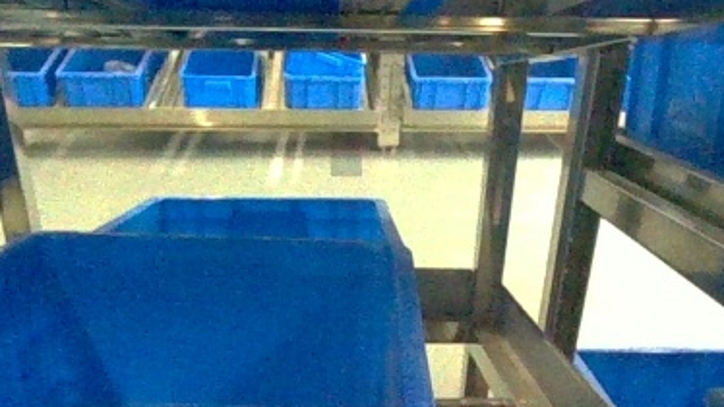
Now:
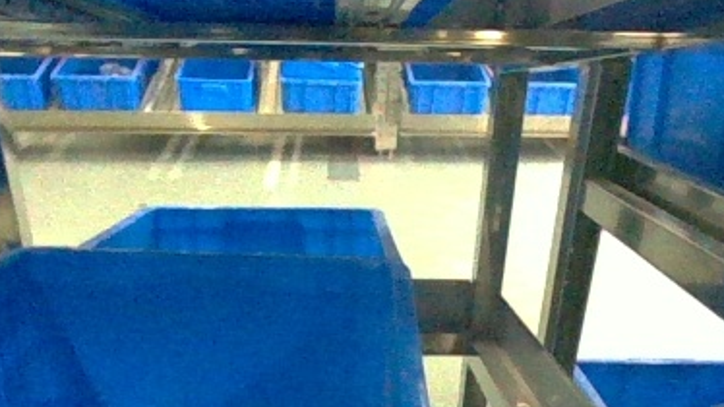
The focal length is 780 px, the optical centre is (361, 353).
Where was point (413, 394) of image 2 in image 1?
[415, 375]
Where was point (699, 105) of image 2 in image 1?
[696, 95]
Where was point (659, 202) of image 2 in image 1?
[658, 190]
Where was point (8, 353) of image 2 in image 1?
[23, 334]
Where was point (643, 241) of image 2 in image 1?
[642, 228]
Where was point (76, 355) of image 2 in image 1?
[87, 337]
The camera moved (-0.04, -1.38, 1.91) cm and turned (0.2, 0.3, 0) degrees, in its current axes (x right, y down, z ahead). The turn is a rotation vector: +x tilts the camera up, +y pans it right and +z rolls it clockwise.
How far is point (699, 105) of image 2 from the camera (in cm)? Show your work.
Match in image 1: (696, 95)
Lens distortion: small
Without the rotation = (696, 95) rotated by (-0.2, -0.3, 0) degrees = (691, 99)
Parallax in x = 691 - 699 = -8 px, too small to triangulate
Estimated depth ≈ 83.4 cm
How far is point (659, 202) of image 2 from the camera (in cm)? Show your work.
Match in image 1: (658, 190)
Lens distortion: small
Without the rotation = (658, 190) rotated by (-0.2, -0.3, 0) degrees = (653, 193)
Parallax in y = 193 - 202 = -9 px, too small to triangulate
Estimated depth ≈ 85.7 cm
